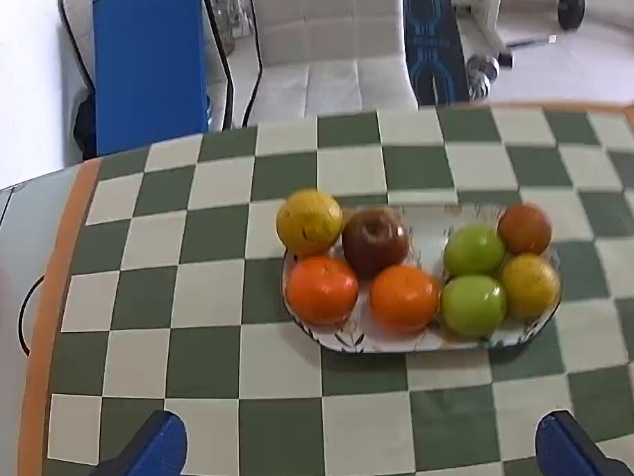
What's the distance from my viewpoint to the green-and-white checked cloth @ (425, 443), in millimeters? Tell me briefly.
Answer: Looks like 356 millimeters.
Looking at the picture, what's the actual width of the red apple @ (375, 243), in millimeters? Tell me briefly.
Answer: The red apple @ (375, 243): about 60 millimeters.
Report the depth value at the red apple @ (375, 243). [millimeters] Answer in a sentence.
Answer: It's roughly 374 millimeters from the lens.
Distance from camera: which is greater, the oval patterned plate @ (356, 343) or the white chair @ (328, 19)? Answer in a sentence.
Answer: The white chair is deeper.
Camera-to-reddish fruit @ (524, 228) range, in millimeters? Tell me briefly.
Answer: Somewhere near 373 millimeters.
